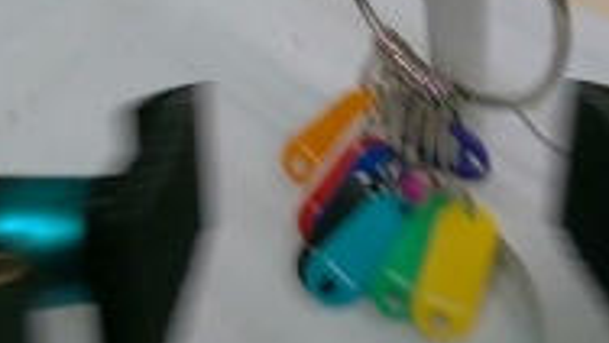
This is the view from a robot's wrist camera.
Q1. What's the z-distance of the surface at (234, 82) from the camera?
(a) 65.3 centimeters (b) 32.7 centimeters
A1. b

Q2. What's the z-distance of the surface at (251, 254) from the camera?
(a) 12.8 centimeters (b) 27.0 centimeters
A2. b

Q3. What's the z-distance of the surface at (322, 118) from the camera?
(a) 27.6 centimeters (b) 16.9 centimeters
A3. a

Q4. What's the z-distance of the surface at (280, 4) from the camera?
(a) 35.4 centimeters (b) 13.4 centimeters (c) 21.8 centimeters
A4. a

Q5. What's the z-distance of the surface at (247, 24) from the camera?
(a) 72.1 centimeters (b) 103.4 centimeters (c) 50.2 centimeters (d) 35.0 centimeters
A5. d

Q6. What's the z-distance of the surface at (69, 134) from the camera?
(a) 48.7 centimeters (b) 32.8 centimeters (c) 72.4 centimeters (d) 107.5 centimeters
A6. b

